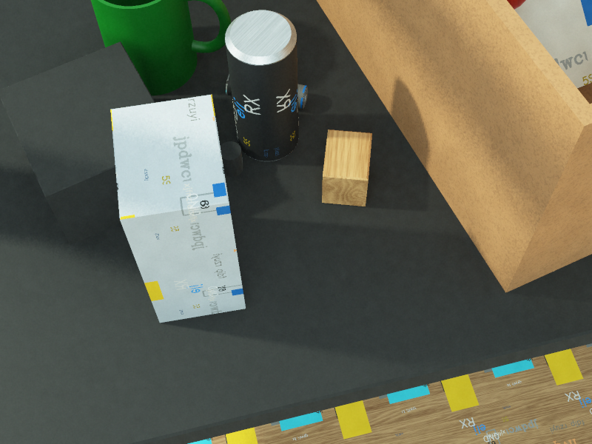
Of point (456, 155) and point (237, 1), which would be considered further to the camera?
point (237, 1)

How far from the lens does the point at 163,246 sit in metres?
0.56

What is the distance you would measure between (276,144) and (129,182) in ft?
0.66

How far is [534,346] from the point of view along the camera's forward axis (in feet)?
2.13

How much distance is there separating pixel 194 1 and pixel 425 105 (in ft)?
0.91

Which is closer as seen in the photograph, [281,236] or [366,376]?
[366,376]

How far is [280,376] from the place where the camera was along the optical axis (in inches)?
25.15

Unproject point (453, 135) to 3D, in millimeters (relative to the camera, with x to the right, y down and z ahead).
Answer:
(119, -66, 648)

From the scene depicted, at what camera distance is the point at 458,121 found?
63.1cm

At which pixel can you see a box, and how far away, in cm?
(177,206), 52.4 cm

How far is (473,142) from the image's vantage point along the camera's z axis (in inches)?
24.44

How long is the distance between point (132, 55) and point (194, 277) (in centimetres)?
22.6

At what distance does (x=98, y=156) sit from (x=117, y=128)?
0.10m

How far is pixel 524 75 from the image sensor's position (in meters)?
0.52

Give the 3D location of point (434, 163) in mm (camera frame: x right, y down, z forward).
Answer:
(114, -48, 706)

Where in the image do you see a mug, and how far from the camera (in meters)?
(158, 38), 0.711 meters

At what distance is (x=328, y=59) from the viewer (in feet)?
2.59

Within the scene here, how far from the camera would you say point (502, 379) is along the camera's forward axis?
4.303 ft
